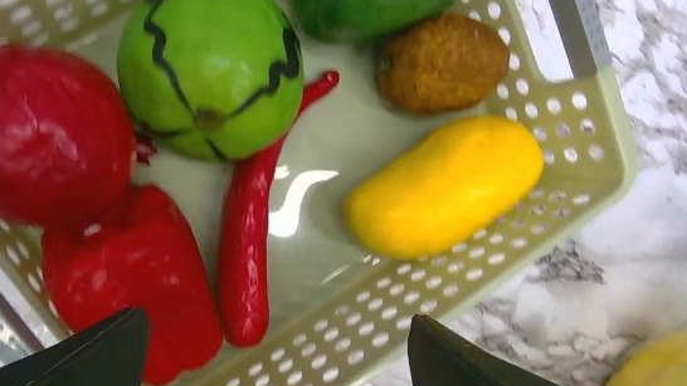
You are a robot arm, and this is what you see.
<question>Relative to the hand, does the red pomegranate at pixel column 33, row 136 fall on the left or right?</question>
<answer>Confirmed: left.</answer>
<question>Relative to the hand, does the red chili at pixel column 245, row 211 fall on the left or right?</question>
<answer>Confirmed: left.</answer>
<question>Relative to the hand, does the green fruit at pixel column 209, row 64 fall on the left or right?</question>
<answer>Confirmed: left.</answer>
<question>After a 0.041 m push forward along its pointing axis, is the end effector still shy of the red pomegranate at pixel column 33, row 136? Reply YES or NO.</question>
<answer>YES</answer>
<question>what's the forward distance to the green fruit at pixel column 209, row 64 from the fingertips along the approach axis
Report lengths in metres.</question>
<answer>Around 0.097 m to go.</answer>
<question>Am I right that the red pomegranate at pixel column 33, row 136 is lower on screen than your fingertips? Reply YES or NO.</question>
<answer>NO.</answer>
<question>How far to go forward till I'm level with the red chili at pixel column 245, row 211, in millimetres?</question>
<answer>Estimated 101 mm.</answer>
